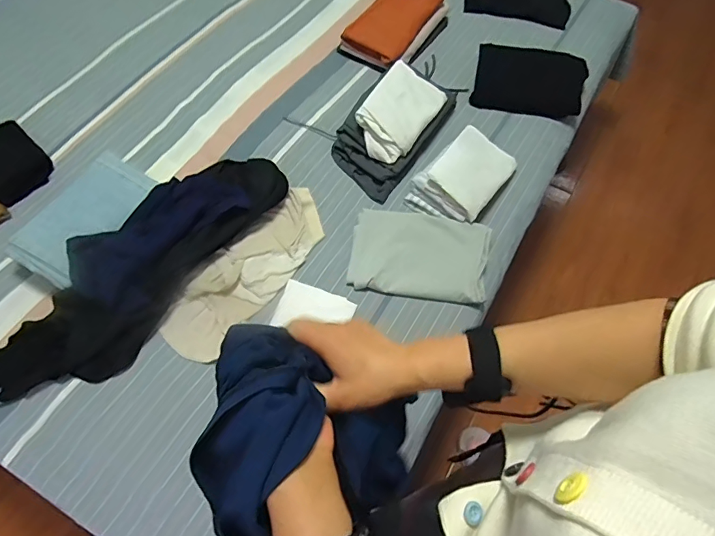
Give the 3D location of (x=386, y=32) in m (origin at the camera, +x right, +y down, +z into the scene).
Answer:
(0.073, -0.595, 1.168)

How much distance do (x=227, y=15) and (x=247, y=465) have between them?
134.8 cm

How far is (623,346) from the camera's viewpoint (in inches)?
13.64

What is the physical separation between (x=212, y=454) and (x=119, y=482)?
1.771 ft

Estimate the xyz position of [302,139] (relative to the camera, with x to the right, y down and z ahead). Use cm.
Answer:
(-12.8, -29.8, 107.2)

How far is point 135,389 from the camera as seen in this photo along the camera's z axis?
80.7cm

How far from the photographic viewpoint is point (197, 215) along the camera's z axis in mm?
885

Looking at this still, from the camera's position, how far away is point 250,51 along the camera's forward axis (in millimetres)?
1216

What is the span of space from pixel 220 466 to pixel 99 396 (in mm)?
591

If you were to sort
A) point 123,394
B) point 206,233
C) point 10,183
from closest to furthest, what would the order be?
1. point 123,394
2. point 206,233
3. point 10,183

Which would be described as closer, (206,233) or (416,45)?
(206,233)

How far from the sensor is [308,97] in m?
1.113

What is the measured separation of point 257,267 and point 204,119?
408 mm

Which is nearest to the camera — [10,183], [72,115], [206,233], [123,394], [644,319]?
[644,319]

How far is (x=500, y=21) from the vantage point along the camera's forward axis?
1.316 meters

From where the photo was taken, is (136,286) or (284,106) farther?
(284,106)

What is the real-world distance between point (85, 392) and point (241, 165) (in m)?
0.526

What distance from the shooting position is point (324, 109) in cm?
109.8

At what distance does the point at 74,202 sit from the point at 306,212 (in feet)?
1.465

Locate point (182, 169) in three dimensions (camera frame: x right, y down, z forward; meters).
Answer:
(-0.370, -0.207, 0.975)

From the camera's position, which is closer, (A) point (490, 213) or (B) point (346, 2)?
(A) point (490, 213)

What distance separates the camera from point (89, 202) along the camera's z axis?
35.11 inches

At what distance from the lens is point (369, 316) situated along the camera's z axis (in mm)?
894
